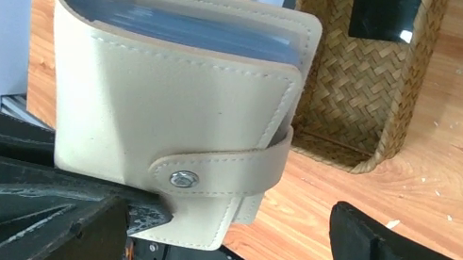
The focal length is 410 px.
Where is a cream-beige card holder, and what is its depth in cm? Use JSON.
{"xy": [178, 88], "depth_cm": 12.3}
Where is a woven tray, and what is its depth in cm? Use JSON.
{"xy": [368, 73], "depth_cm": 32.5}
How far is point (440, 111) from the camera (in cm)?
30.1
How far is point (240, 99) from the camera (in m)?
0.124
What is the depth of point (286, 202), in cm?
39.5
